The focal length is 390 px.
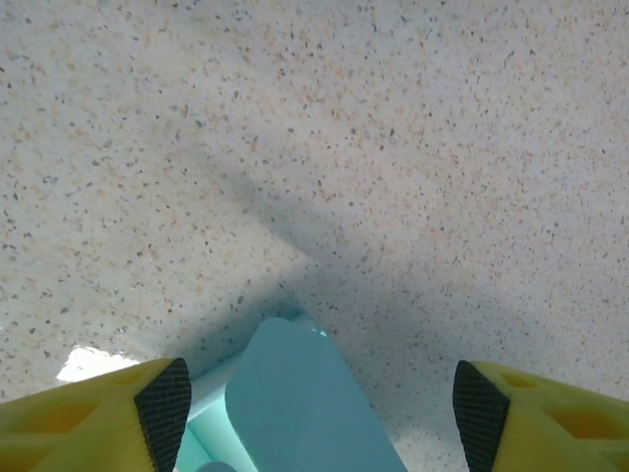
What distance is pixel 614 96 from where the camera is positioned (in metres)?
0.30

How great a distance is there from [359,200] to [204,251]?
10.1cm

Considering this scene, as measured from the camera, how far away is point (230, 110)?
215mm

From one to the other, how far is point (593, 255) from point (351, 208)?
237mm

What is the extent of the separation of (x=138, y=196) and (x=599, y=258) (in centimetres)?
37.1

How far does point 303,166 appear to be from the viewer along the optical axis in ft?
0.77

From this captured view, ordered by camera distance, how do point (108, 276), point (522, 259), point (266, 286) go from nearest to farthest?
point (108, 276), point (266, 286), point (522, 259)

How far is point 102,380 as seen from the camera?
0.252ft

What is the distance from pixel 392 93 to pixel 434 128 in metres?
0.04

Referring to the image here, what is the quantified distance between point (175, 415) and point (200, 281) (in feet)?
0.49

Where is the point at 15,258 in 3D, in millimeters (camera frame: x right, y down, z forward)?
(-153, 11, 199)

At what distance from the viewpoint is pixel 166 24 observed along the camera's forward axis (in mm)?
196

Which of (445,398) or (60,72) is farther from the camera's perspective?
(445,398)

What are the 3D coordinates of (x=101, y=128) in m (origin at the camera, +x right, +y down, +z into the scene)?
(-0.108, -0.055, 0.197)

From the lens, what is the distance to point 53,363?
216 millimetres

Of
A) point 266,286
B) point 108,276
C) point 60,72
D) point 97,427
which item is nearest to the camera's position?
point 97,427

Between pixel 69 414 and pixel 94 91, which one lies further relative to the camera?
pixel 94 91

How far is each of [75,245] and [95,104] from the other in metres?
0.07

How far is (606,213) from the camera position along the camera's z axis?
33.0 cm

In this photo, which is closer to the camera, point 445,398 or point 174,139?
point 174,139

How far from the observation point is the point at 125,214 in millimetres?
211

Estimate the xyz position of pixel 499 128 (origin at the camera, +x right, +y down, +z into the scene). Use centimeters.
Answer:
(13.1, -7.6, 27.5)

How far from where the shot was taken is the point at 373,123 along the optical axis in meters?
0.24
